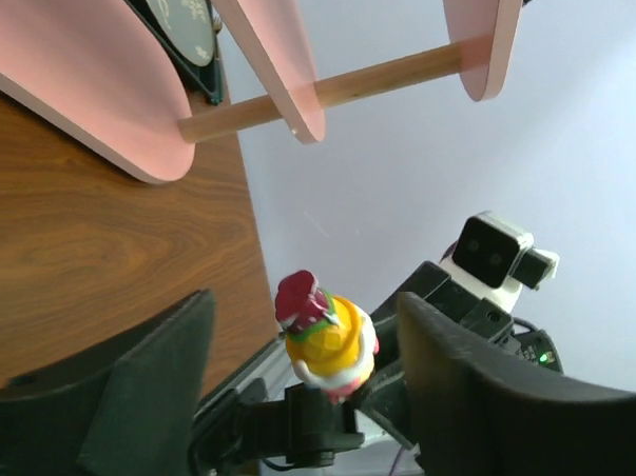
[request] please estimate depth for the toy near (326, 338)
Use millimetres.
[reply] 161 mm
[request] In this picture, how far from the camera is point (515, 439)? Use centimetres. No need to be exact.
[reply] 6 cm
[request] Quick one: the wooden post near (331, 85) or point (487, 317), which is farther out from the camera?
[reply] the wooden post near (331, 85)
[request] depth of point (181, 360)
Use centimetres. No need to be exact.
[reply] 12 cm
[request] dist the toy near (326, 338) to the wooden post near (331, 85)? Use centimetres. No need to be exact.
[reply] 34 cm
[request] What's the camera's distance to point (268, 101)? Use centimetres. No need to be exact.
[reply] 44 cm
